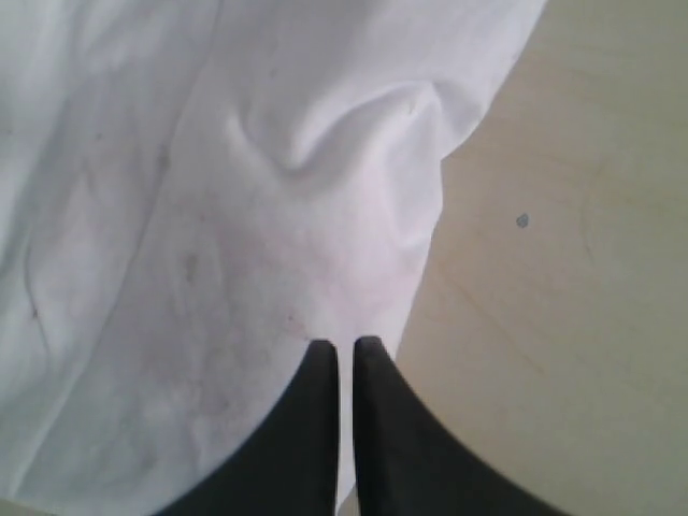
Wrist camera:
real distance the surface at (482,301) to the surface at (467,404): 4.0 cm.
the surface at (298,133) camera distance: 15.7 cm.
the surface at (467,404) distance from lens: 20.1 cm.
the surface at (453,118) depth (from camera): 16.9 cm.
